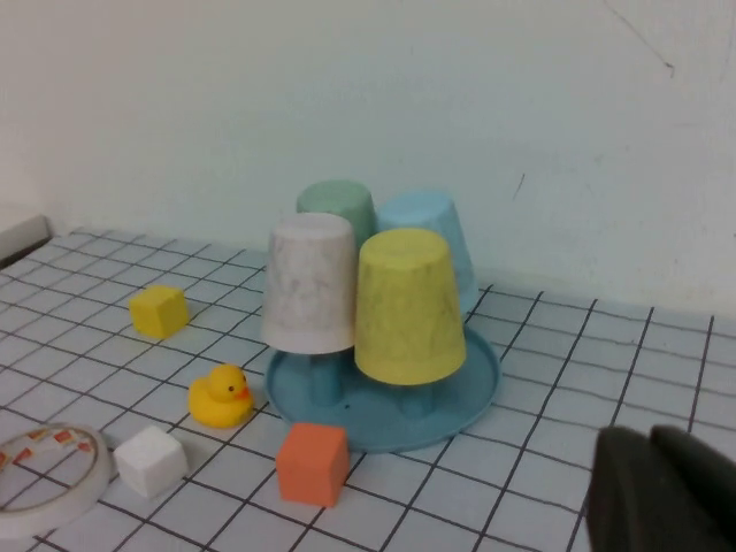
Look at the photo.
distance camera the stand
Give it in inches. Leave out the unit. 17.8
